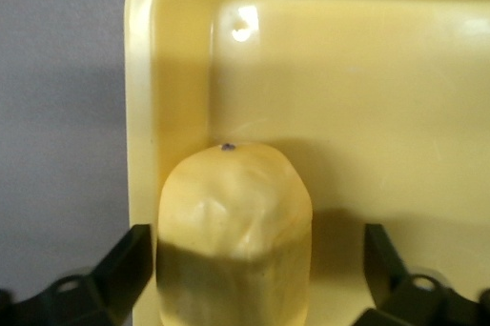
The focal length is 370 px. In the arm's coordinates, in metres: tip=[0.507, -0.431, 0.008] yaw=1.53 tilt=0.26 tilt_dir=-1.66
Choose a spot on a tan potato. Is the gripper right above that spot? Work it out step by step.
Tan potato: at (233, 230)
Spot straight below the gripper: (259, 249)
Gap right in the picture ≈ 0.003 m
Gap up in the picture ≈ 0.024 m
Picture right, in the arm's axes = (cos(yaw), sin(yaw)) = (cos(1.53), sin(1.53)) = (0.041, 0.999)
Picture up, in the arm's axes = (-sin(yaw), cos(yaw)) = (-0.999, 0.041)
Move = gap right · picture right + gap up · picture up = 0.003 · (0.041, 0.999) + 0.024 · (-0.999, 0.041) = (-0.024, 0.004) m
New position = tip + move = (0.507, -0.431) + (-0.024, 0.004) = (0.483, -0.427) m
Length of the move = √((-0.024)² + 0.004²) = 0.024 m
Lined up (within 0.02 m)? 0.024 ≥ 0.02, so no
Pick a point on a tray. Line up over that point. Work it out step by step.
Tray: at (403, 67)
Spot straight below the gripper: (259, 249)
Gap right in the picture ≈ 0.062 m
Gap up in the picture ≈ 0.080 m
Picture right, in the arm's axes = (cos(yaw), sin(yaw)) = (cos(1.53), sin(1.53)) = (0.041, 0.999)
Picture up, in the arm's axes = (-sin(yaw), cos(yaw)) = (-0.999, 0.041)
Move = gap right · picture right + gap up · picture up = 0.062 · (0.041, 0.999) + 0.080 · (-0.999, 0.041) = (-0.077, 0.065) m
New position = tip + move = (0.507, -0.431) + (-0.077, 0.065) = (0.430, -0.366) m
Length of the move = √((-0.077)² + 0.065²) = 0.101 m
Lined up to begin with (within 0.02 m)? 0.101 ≥ 0.02, so no
